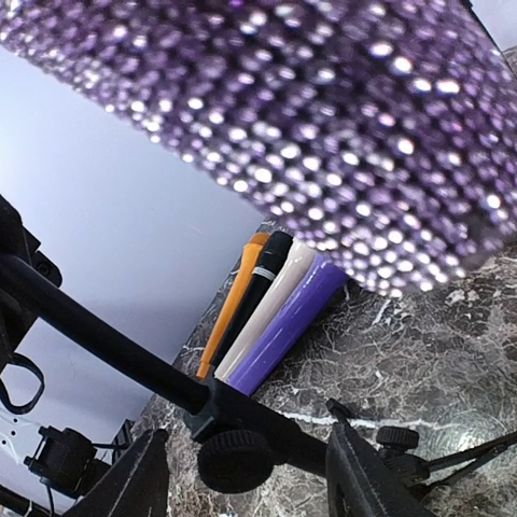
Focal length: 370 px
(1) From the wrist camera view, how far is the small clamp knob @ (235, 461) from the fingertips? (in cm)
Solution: 0.6
